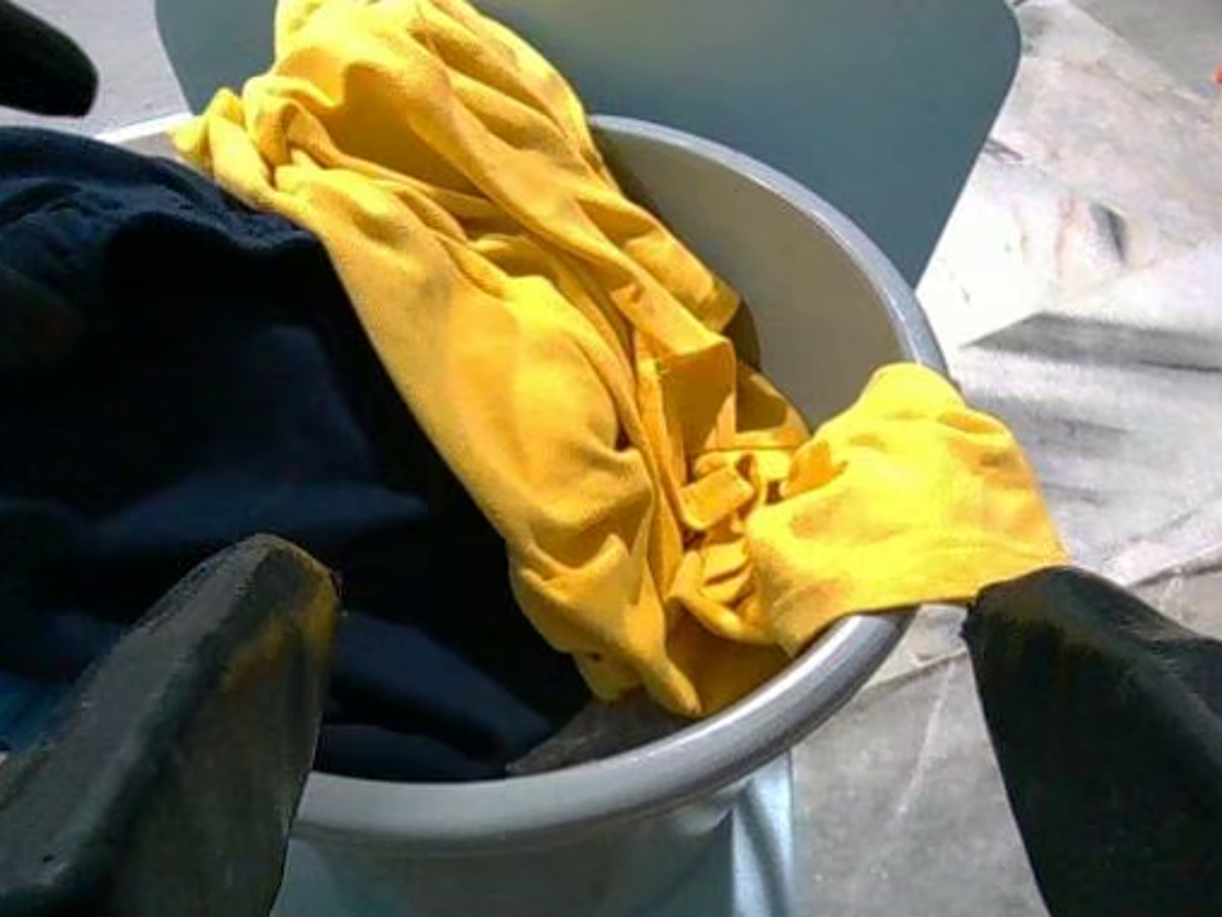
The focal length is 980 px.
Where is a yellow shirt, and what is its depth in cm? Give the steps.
Pixel: (535, 314)
Opposite edges: (244, 89), (859, 610)
Apparent size = √((859 − 244)² + (610 − 89)²) = 806 px
Actual size ≈ 25.5 cm
Depth = focal length × actual size ÷ apparent size = 980 × 25.5 ÷ 806 = 31.0 cm
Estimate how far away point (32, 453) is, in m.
0.24
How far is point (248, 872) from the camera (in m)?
0.08
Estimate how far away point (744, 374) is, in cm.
42.6
